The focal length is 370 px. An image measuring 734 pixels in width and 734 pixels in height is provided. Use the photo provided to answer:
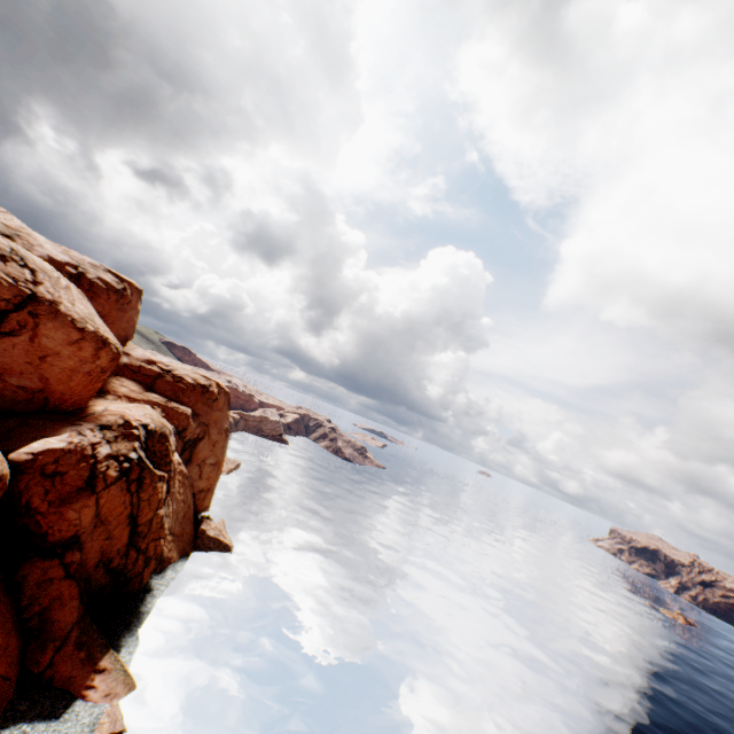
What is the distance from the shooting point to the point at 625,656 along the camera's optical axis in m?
65.6

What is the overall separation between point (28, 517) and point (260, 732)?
22752 millimetres

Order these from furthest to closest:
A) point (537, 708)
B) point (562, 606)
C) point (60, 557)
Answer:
point (562, 606) > point (537, 708) > point (60, 557)

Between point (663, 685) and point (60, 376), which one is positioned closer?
point (60, 376)

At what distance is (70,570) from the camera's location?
26875 mm

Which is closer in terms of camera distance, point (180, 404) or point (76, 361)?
point (76, 361)

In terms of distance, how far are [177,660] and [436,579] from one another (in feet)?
158

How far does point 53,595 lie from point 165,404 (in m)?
26.1

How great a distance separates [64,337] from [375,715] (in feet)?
140

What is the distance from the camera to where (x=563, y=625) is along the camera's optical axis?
225 feet

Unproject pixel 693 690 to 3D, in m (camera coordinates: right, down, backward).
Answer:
(55.68, 55.29, -62.62)

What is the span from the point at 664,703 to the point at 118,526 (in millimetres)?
78278

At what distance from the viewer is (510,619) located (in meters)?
62.0

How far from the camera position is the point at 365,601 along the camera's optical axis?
5000cm

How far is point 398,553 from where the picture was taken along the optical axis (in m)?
71.8

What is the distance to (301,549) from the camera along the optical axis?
5734 cm

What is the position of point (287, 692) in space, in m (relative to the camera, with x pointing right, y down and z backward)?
(-6.78, 27.66, -31.22)

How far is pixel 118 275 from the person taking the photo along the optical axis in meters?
42.2

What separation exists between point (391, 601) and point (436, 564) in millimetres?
24064

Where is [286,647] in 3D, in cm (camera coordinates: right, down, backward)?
(-797, 2763, -3616)

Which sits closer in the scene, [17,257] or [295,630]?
[17,257]

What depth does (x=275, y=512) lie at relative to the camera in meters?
68.2

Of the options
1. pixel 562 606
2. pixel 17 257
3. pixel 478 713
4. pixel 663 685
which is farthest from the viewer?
pixel 562 606
